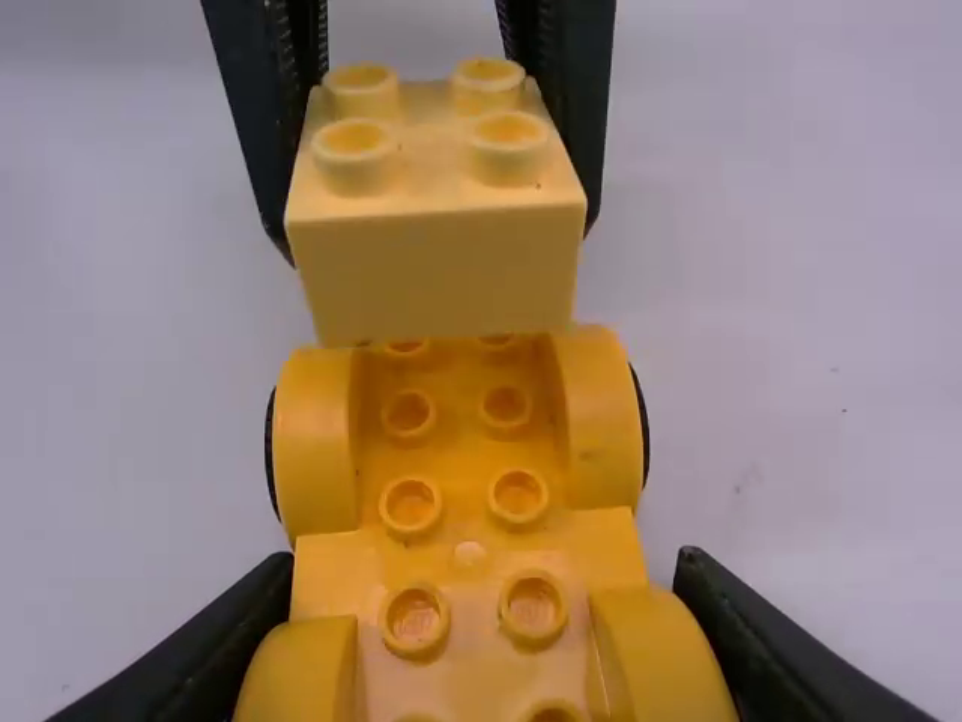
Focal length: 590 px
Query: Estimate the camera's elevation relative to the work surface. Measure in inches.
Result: 4.2
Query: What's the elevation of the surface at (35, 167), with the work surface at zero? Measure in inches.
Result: 0.0
